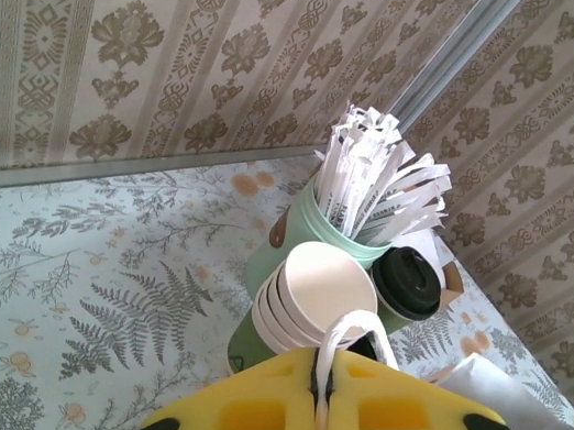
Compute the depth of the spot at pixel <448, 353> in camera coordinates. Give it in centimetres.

58.9 centimetres

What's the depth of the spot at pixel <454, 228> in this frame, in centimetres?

82.1 centimetres

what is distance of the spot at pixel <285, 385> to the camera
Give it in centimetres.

7.4 centimetres

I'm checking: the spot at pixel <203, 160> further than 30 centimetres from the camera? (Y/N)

Y

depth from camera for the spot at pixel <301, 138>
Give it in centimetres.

75.2 centimetres

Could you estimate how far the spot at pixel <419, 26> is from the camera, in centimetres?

66.0 centimetres

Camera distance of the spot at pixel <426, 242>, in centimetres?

66.2 centimetres

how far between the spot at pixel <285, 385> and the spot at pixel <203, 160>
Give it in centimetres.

56.0 centimetres

